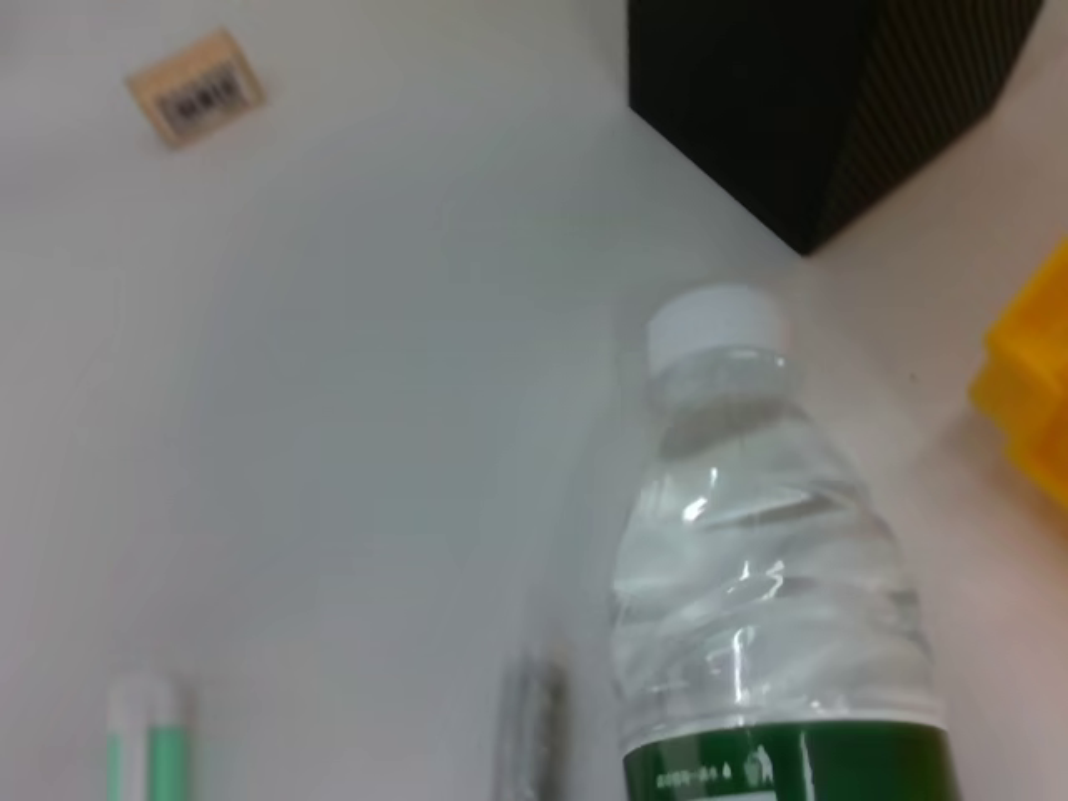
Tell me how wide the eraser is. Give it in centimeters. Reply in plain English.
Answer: The width across the eraser works out to 2.2 cm.
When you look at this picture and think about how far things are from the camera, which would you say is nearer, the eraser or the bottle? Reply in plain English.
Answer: From the camera's viewpoint, the closer of the eraser and the bottle is the bottle.
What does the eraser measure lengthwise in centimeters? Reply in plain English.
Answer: The longest side of the eraser is approximately 3.2 cm.
